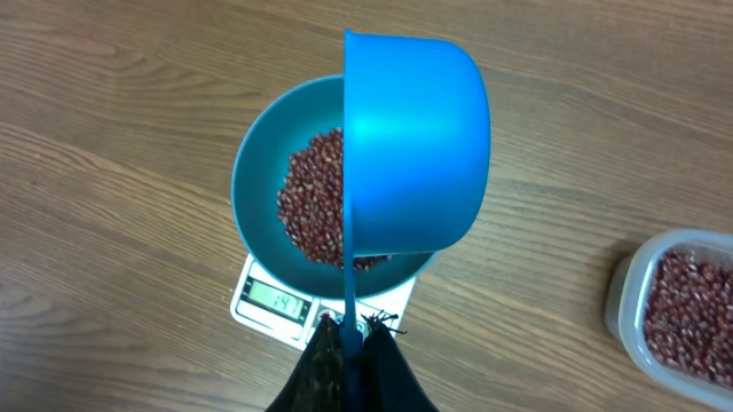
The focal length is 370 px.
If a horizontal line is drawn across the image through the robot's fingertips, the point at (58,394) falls below it.
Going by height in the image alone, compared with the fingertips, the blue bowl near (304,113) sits higher.
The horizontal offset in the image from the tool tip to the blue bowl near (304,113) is 52 millimeters to the left.
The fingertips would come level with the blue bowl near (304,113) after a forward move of 244 millimeters.
